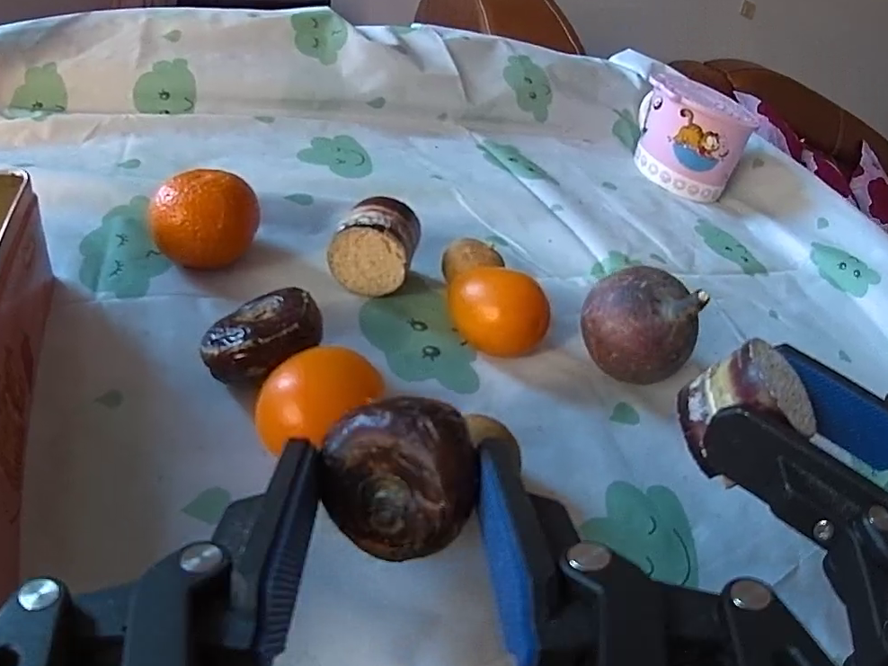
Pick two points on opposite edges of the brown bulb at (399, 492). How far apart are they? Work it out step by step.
Real size ≈ 3.6 cm
Edge pixels: (399, 395), (399, 561)
Apparent size = 561 - 395 = 166 px
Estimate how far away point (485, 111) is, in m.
0.40
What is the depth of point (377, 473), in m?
0.11
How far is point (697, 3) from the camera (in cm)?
207.9
